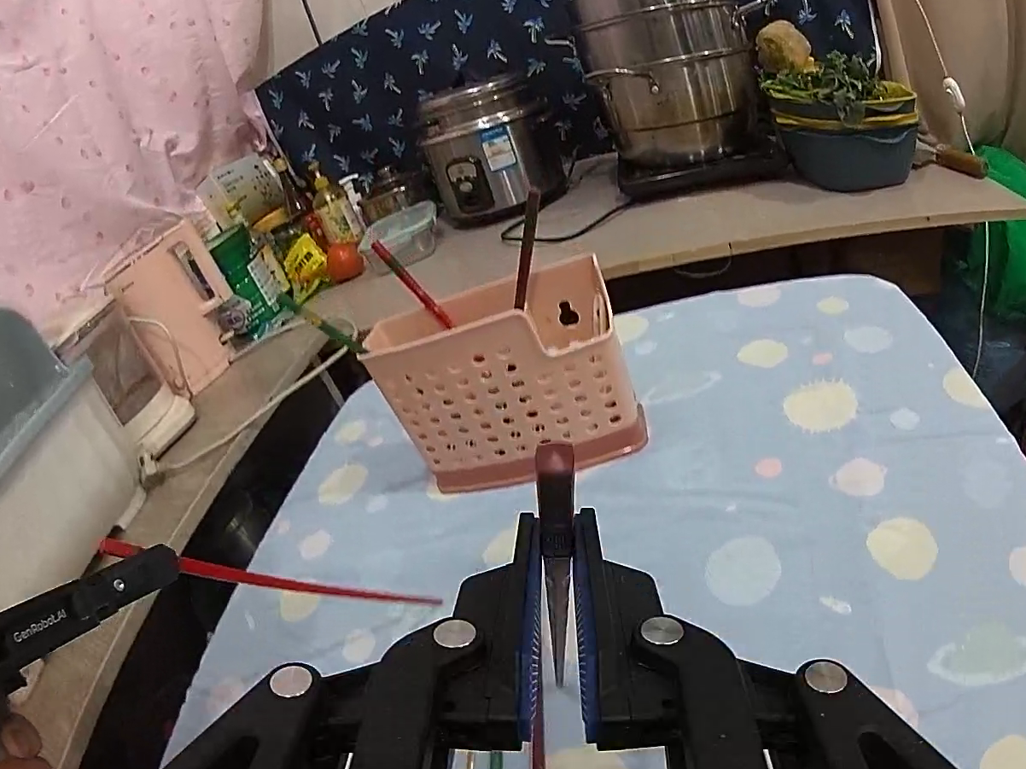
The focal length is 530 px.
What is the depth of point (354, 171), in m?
1.20
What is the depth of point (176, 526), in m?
0.42
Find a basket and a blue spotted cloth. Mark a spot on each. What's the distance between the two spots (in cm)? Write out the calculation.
Basket: at (480, 390), depth ≈ 37.8 cm
Blue spotted cloth: at (343, 108), depth ≈ 106.6 cm
Offset in the image plane ≈ 83.9 cm
Depth offset = 106.6 − 37.8 = 68.8 cm
Distance = √(offset in the image plane² + depth offset²) = √(83.9² + 68.8²) = 108.5 cm
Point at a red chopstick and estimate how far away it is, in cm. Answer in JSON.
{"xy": [410, 282], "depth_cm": 39.7}
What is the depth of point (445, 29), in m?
0.93
